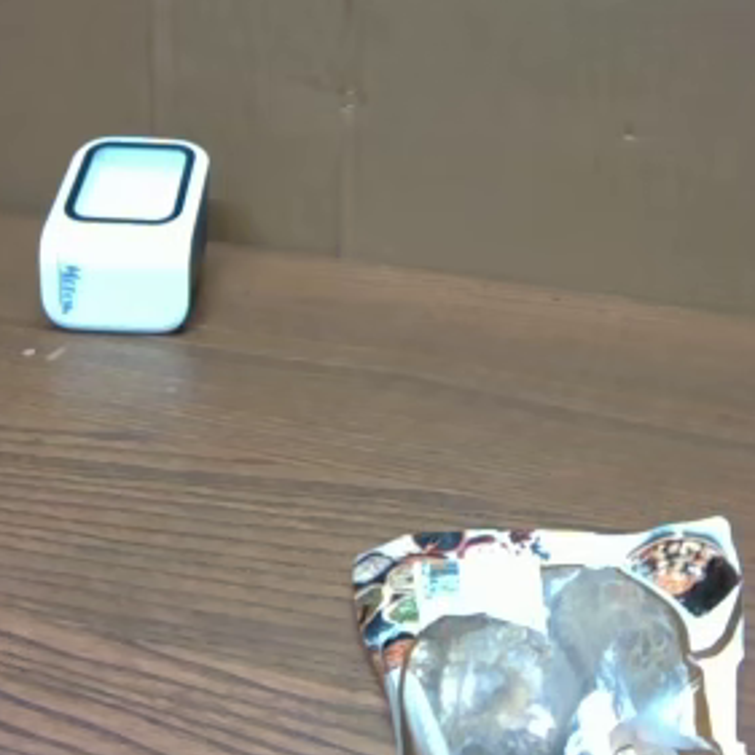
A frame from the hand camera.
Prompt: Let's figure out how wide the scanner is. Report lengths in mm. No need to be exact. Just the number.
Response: 96

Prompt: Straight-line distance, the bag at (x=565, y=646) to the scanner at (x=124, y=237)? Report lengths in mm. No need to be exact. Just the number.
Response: 341

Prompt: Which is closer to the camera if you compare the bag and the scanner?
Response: bag

